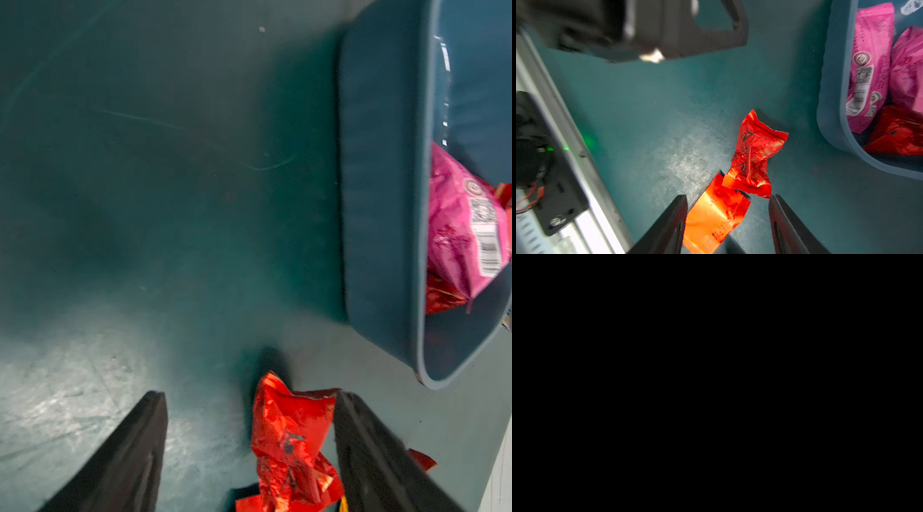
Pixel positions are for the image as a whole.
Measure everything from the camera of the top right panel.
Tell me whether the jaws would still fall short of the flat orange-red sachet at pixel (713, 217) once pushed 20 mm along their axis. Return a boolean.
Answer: true
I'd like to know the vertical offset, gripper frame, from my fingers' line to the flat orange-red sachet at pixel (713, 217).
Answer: 84 mm down.
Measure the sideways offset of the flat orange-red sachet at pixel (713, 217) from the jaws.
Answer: Probably 13 mm to the left.
